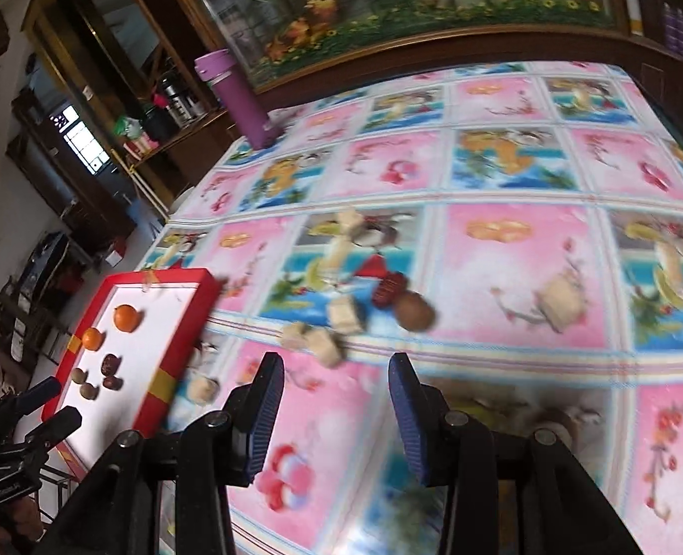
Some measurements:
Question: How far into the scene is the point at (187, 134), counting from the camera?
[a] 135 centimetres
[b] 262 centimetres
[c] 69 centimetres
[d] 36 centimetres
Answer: [a]

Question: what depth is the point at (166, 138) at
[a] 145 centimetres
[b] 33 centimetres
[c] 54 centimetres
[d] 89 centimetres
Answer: [a]

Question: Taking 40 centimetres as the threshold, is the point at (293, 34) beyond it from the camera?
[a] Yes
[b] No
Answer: [a]

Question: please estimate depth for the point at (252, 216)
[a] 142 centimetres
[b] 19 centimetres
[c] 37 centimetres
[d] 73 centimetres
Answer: [c]

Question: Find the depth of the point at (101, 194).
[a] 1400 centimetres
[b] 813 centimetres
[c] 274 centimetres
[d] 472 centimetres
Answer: [c]

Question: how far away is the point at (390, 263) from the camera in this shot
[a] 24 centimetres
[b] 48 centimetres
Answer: [a]

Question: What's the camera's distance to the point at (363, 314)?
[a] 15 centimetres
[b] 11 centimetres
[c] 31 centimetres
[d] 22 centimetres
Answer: [d]

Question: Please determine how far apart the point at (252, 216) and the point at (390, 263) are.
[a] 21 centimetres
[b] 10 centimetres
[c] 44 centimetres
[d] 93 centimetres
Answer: [a]

